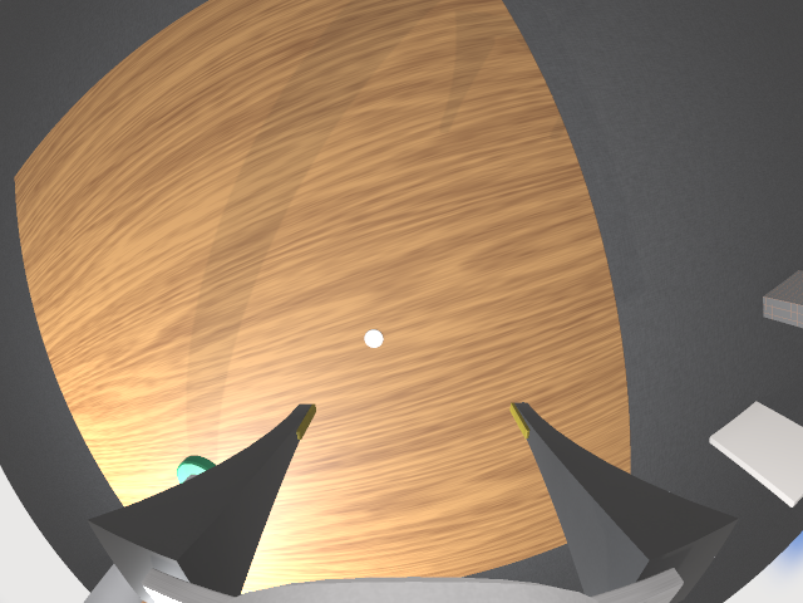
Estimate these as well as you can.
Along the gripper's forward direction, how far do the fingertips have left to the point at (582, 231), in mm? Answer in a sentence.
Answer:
Counting only the direction the gripper points, the point at (582, 231) is ahead of the jaw tips by 218 millimetres.
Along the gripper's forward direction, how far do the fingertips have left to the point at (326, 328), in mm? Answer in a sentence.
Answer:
Counting only the direction the gripper points, the point at (326, 328) is ahead of the jaw tips by 216 millimetres.
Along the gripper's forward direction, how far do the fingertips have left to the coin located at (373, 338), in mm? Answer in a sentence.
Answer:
Counting only the direction the gripper points, the coin located at (373, 338) is ahead of the jaw tips by 214 millimetres.
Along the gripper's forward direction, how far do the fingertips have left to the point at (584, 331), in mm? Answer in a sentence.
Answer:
Counting only the direction the gripper points, the point at (584, 331) is ahead of the jaw tips by 216 millimetres.
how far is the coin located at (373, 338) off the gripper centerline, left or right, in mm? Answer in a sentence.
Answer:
The left/right displacement of the coin located at (373, 338) relative to the tool tip is 42 millimetres left.
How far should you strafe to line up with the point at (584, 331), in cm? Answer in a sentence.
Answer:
Compared with the fingertips, the point at (584, 331) sits off to the side by 20.2 centimetres right.
